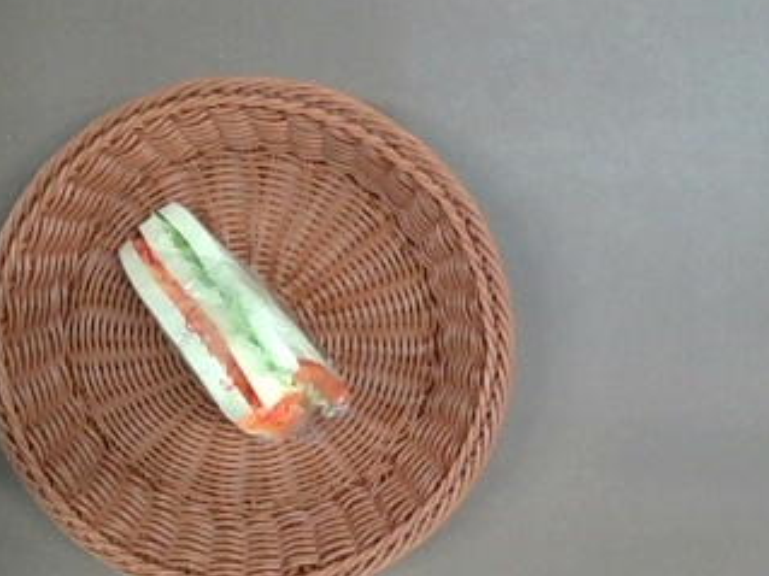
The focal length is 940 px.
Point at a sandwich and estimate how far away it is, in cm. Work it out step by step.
Pixel: (232, 321)
Edge pixels: (186, 362), (269, 292)
Apparent size = √((269 - 186)² + (362 - 292)²) = 109 px
Real size ≈ 5.5 cm
Distance = focal length · real size / apparent size = 940 · 5.5 / 109 = 47.4 cm
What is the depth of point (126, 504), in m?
0.55
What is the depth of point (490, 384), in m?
0.51
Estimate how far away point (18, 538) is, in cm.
58.7
